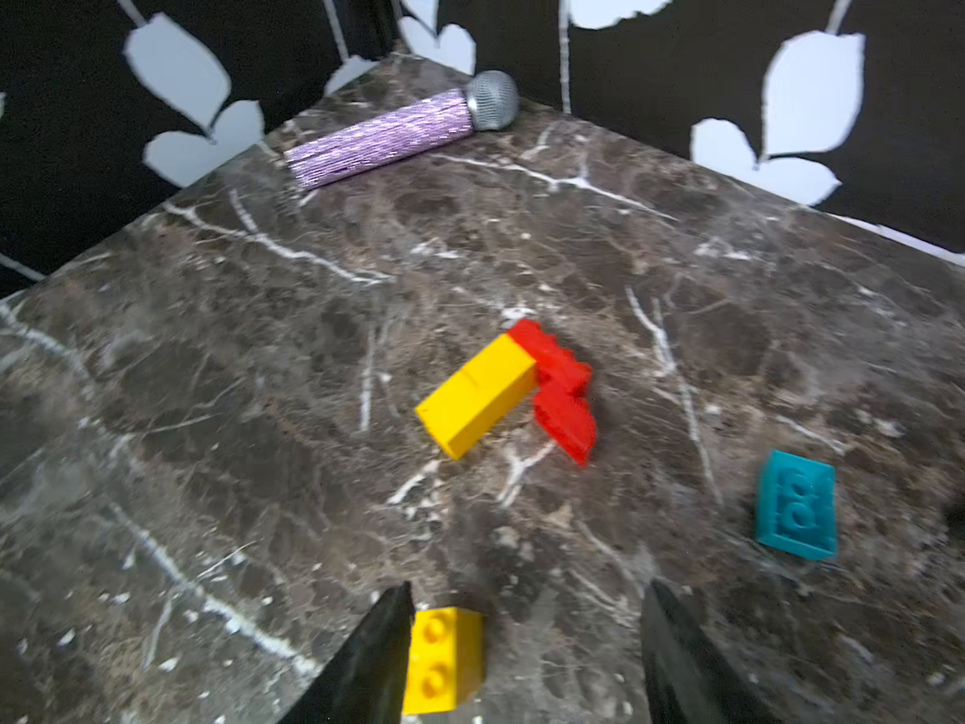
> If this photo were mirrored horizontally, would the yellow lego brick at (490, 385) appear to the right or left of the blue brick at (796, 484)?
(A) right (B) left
(A) right
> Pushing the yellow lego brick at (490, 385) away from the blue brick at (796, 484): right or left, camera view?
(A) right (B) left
(B) left
